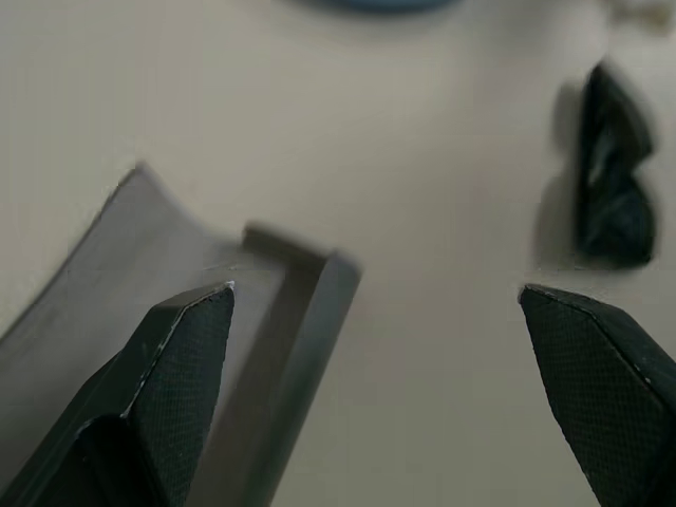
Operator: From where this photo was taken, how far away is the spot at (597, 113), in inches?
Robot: approximately 9.4 in
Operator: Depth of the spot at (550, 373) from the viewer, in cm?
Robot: approximately 9.0 cm
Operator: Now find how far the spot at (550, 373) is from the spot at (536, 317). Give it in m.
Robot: approximately 0.013 m
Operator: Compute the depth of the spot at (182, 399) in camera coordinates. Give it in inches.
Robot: approximately 2.8 in
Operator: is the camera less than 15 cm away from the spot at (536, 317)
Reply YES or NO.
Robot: YES
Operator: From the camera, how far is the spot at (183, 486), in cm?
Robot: approximately 7.0 cm
